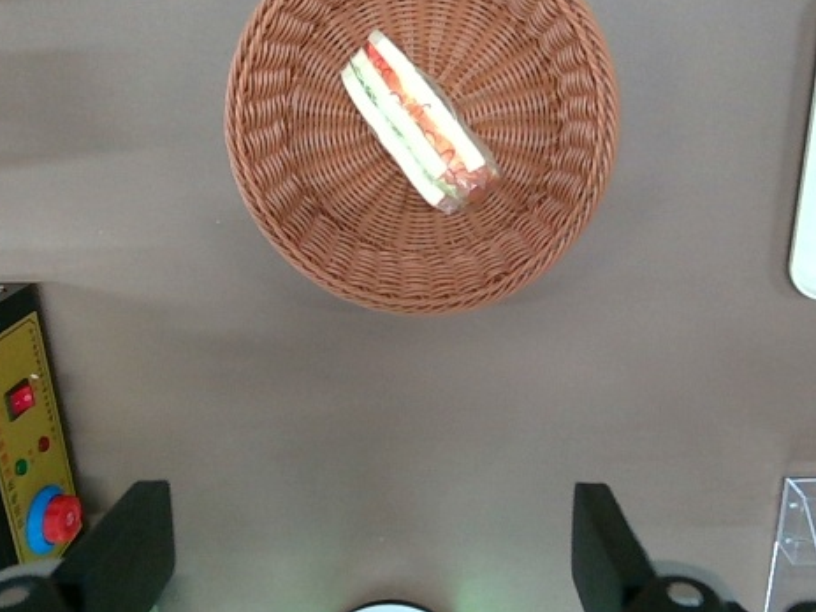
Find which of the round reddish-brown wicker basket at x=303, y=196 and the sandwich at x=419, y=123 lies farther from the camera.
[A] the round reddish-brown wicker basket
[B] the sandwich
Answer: A
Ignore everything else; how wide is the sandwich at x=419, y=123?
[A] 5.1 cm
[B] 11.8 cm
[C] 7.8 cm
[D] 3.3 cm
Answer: A
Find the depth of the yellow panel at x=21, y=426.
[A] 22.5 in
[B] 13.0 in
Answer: A
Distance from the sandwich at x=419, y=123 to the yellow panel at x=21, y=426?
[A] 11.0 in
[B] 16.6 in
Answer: B
